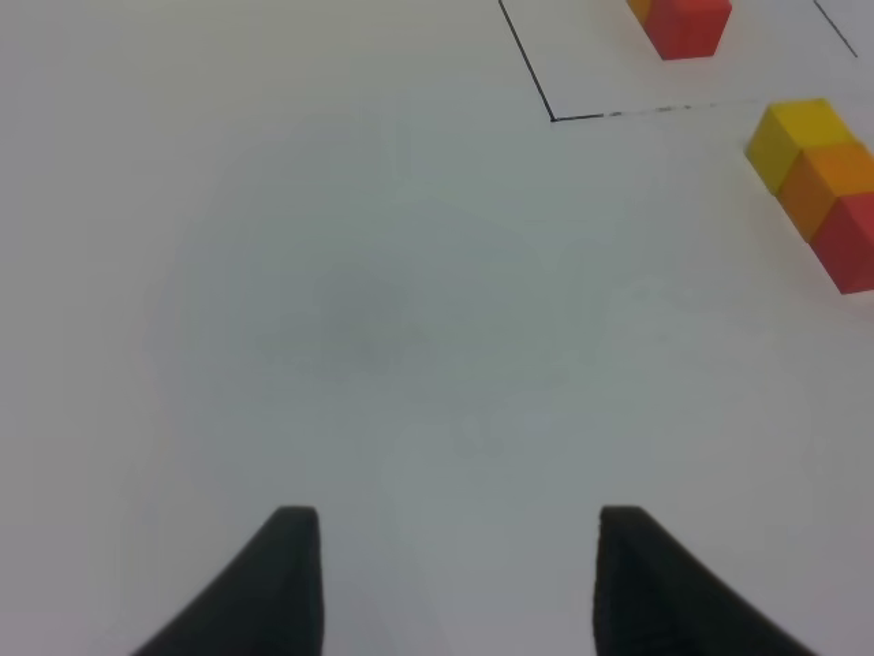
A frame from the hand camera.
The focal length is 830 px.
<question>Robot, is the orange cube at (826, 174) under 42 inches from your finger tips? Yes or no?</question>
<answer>yes</answer>
